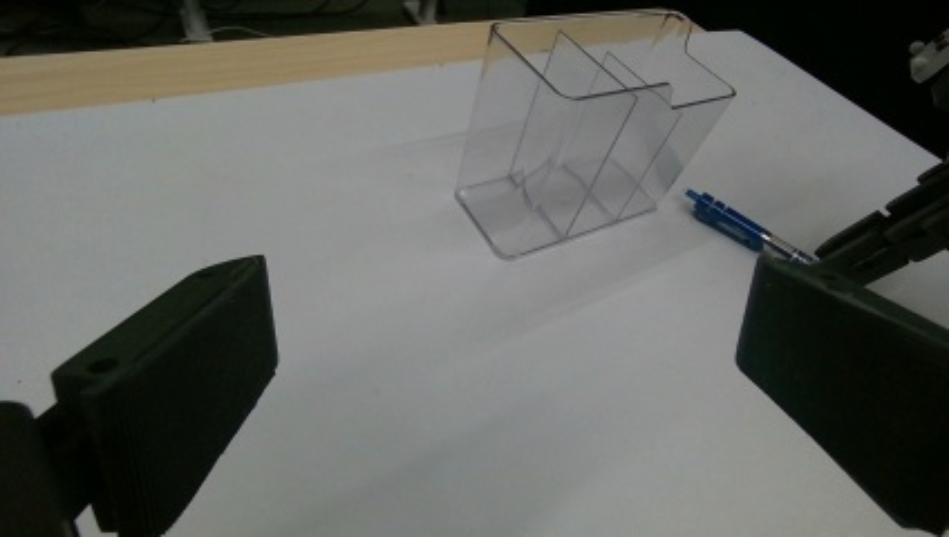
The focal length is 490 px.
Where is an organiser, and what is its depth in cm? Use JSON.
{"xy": [587, 135], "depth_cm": 21.0}
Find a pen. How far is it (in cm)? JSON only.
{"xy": [739, 227], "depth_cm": 30.9}
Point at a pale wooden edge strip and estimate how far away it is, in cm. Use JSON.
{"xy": [224, 61], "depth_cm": 36.6}
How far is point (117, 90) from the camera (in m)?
0.32
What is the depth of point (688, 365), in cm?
24.6
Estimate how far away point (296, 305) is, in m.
0.23
